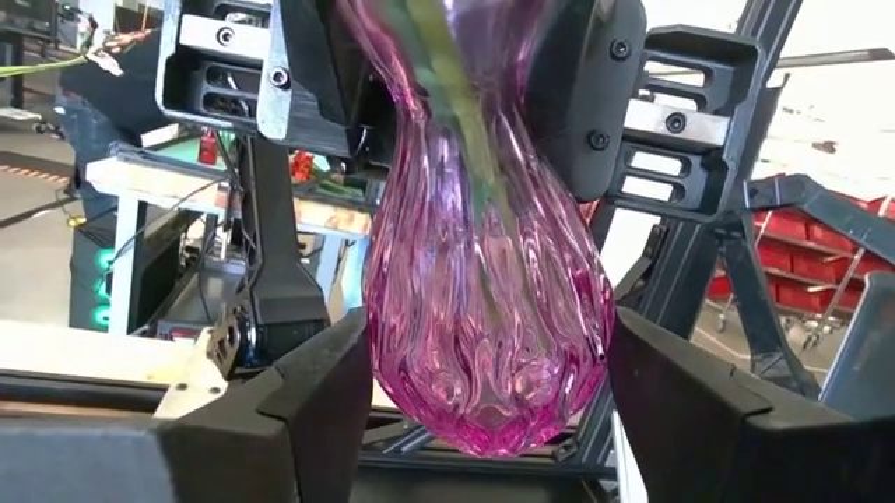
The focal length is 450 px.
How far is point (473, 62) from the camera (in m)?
0.09
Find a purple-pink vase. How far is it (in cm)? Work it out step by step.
Position in the image: (490, 292)
Edges: (372, 233), (578, 213)
Size in the image = √((578 - 372)² + (233 - 213)²) = 207 px
True size ≈ 4.6 cm
Depth = focal length · true size / size in the image = 450 · 4.6 / 207 = 10.0 cm
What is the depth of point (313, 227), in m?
1.44
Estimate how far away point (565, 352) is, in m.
0.10
